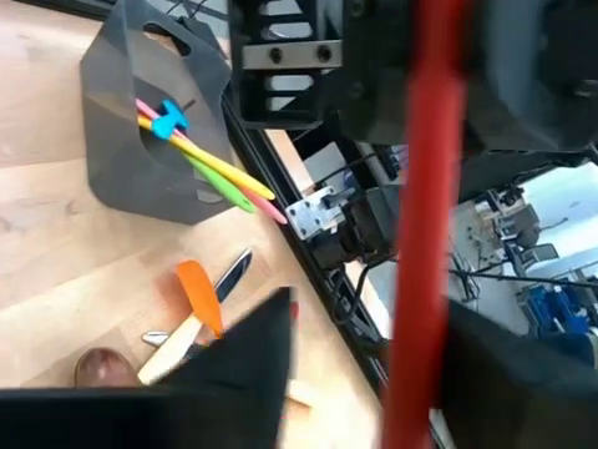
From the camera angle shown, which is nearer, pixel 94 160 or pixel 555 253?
pixel 94 160

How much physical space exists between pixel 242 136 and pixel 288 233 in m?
0.14

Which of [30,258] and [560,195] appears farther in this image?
[560,195]

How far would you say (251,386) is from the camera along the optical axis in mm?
63

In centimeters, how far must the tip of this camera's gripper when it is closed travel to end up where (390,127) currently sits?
5.3

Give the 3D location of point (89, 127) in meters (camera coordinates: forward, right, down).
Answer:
(0.358, -0.183, -0.084)

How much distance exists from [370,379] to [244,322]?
52.3 cm

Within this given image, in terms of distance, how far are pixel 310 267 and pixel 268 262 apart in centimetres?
7.8

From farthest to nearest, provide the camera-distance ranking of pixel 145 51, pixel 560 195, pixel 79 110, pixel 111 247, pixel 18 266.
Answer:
pixel 560 195, pixel 145 51, pixel 79 110, pixel 111 247, pixel 18 266

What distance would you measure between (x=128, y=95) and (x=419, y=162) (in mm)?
304

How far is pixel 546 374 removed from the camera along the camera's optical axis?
0.06 meters

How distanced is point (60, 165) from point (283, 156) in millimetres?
367

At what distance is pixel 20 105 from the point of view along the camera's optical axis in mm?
327

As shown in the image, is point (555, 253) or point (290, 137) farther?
point (555, 253)

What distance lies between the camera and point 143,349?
12.46 inches

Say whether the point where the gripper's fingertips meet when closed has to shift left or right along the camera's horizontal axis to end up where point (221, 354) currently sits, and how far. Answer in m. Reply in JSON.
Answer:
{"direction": "left", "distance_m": 0.027}

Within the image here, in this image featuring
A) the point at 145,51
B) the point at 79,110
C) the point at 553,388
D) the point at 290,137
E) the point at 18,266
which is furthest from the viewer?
the point at 290,137

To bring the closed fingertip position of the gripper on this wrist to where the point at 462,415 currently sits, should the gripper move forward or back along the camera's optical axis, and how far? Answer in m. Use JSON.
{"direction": "back", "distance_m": 0.032}

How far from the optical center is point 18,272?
270 mm

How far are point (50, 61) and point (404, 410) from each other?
1.386ft

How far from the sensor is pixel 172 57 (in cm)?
45.2

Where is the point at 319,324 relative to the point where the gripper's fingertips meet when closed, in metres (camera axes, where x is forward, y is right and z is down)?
(0.417, 0.014, 0.111)

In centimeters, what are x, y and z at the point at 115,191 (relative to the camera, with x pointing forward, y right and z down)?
(33.4, -15.0, -2.7)

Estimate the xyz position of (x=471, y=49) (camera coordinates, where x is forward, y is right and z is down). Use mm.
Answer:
(75, 33, -33)

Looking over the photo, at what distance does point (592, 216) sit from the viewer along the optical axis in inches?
171.73

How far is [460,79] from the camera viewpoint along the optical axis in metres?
0.08

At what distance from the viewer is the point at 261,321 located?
8.2cm
